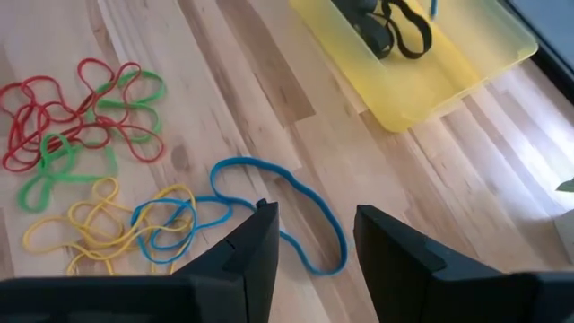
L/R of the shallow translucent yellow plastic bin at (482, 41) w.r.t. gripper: right
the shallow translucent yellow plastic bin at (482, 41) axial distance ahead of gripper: 30.6 cm
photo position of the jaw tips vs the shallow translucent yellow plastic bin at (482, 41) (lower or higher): lower
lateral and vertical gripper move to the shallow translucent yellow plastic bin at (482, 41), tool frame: right by 23.2 cm / up by 7.2 cm
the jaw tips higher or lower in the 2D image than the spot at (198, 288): higher
